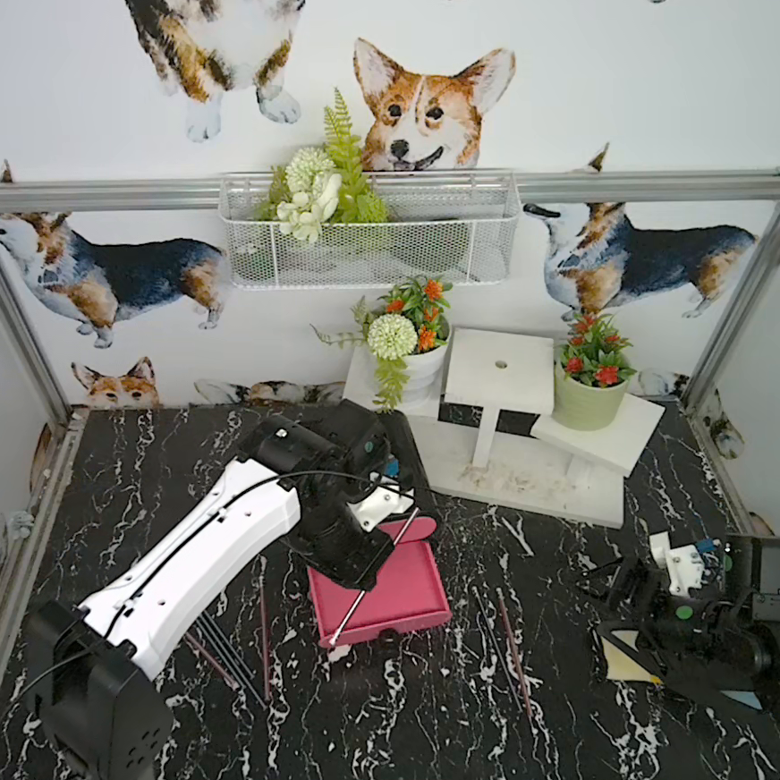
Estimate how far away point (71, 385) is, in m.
1.228
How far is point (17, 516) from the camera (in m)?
1.122
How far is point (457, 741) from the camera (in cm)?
85.7
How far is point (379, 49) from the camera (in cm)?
83.4
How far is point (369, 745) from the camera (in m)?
0.852
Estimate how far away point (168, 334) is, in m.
1.143
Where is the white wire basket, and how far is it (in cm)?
(449, 217), 95.5 cm
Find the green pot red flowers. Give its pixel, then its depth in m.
(593, 370), 0.908 m
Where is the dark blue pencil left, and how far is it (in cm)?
(241, 672), 91.4 cm
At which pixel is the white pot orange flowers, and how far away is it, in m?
(406, 335), 0.876 m
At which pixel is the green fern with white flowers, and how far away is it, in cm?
(317, 187), 80.3 cm
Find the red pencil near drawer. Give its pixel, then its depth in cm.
(263, 610), 97.5 cm
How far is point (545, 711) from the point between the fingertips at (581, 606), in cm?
19.5
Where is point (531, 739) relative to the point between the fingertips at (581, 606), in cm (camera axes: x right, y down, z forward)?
-3.4, 19.0, 8.8
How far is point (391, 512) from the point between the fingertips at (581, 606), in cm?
25.2
